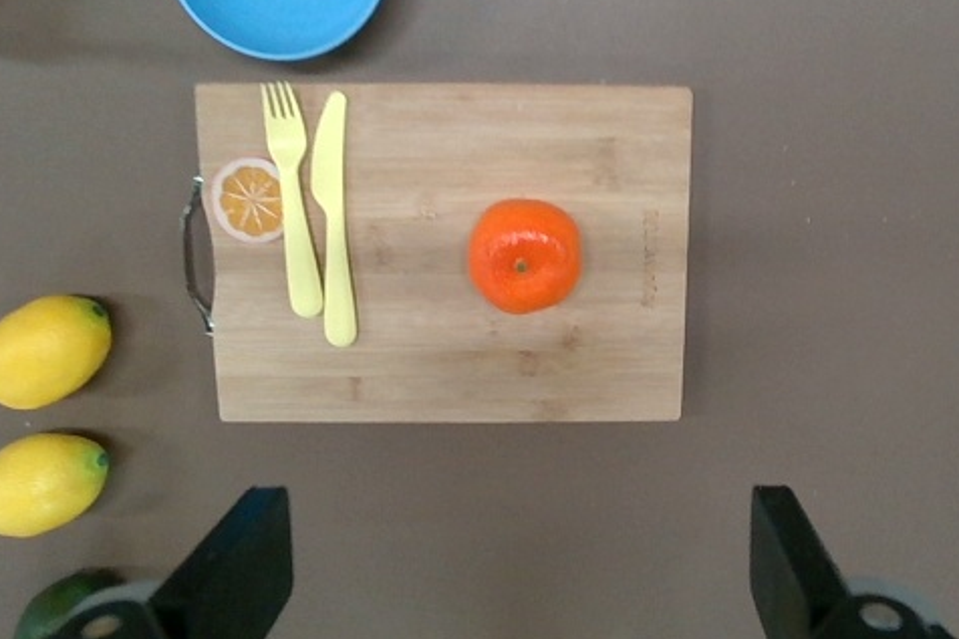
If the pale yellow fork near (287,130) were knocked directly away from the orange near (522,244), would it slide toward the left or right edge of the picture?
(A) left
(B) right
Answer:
A
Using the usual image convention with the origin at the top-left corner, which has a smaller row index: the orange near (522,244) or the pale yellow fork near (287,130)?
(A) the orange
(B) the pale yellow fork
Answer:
B
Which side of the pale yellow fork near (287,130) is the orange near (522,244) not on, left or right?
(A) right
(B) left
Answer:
B
